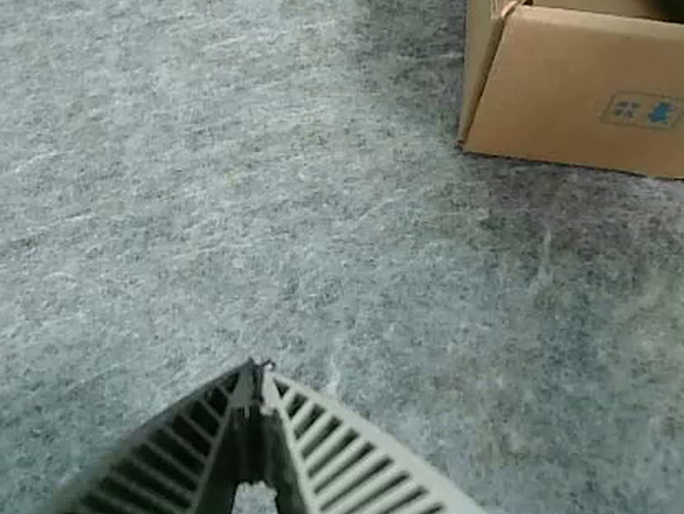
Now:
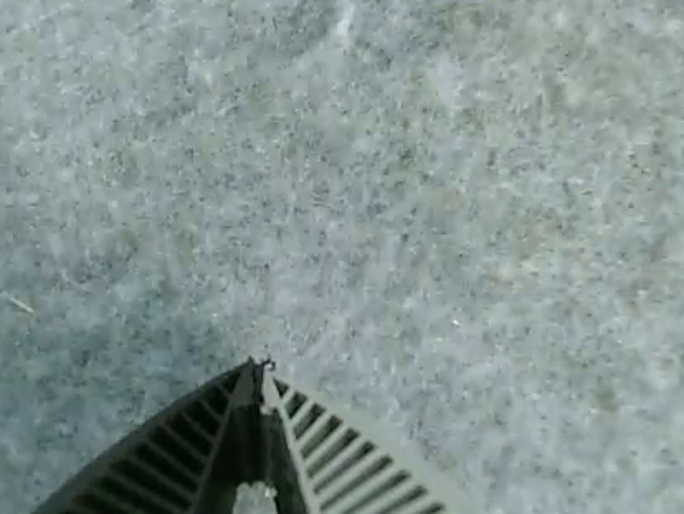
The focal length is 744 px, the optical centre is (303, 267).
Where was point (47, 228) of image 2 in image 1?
out of view
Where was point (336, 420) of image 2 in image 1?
on the gripper
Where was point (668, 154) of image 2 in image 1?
[600, 493]
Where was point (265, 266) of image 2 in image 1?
out of view
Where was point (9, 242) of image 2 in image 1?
out of view
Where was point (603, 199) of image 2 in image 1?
out of view
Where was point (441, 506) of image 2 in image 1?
on the gripper
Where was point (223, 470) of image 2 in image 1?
on the gripper
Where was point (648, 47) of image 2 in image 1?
[572, 404]
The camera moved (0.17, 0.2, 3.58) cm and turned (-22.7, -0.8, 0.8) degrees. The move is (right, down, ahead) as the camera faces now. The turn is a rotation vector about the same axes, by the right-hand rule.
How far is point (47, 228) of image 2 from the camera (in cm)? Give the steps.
In image 1: out of view, so can't triangulate
Estimated depth ~ 14.2 cm
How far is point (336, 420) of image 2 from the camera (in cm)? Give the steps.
In image 1: it moves with the camera, so can't triangulate
Estimated depth ~ 10.9 cm
